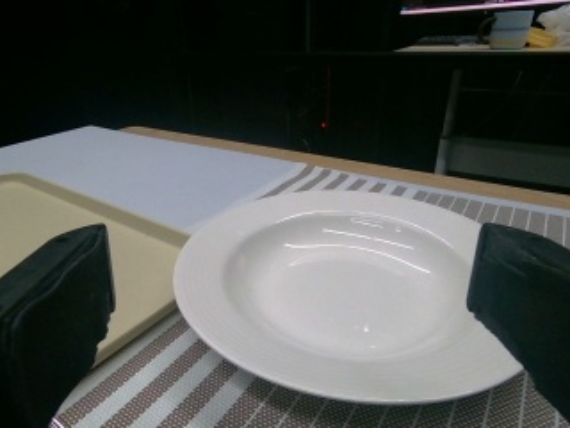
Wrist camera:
Q: What depth would a depth sensor at the camera report for the plate located at column 341, row 286?
A: 26.8 cm.
Q: Tell me how far it is between the placemat located at column 234, row 393 and the plate located at column 341, row 286.
A: 10.6 cm.
Q: Distance of pixel column 517, row 93 relative to pixel column 481, row 357?
A: 178.8 cm.
Q: which one is more distant pixel column 234, row 84 or pixel column 86, row 405
A: Pixel column 234, row 84.
Q: In terms of distance to the camera, which is greater: the placemat located at column 234, row 393 or pixel column 16, row 170?
A: Pixel column 16, row 170.
Q: pixel column 481, row 357 further than 9 cm from cam
A: Yes.
Q: I'd like to know how much farther pixel column 517, row 93 is than pixel column 293, row 230 from where the camera is.
A: 134.2 cm.
Q: Range to pixel column 225, row 411?
A: 18.5 cm.
